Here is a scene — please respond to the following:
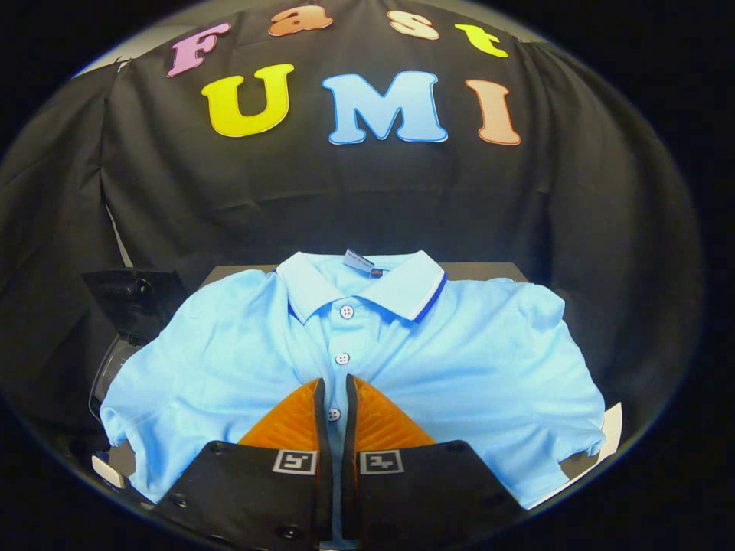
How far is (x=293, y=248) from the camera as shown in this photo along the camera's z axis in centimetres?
83.8

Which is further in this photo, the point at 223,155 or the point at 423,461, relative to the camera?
the point at 223,155

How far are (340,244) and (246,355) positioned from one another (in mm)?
717

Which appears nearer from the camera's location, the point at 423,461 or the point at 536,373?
the point at 423,461

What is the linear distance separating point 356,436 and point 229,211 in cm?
86.8

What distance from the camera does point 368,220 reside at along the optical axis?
31.52 inches

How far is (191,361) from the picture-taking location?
138mm

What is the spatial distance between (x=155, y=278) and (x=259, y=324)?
0.28 meters

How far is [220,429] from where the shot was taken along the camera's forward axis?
0.10m

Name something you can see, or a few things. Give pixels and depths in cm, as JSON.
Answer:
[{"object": "light blue short-sleeved polo shirt", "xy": [457, 367], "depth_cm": 14.3}]

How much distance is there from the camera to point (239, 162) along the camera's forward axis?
0.66m

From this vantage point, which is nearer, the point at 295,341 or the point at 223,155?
the point at 295,341

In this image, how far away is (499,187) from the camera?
28.25 inches

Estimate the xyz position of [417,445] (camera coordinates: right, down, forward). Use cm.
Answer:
(2.2, 7.5, 7.5)

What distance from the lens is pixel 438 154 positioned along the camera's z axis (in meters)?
0.67

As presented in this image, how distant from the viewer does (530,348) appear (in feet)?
0.48

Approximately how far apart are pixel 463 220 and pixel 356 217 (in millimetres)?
363

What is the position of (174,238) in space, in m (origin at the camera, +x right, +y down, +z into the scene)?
(-0.703, -0.169, 0.713)
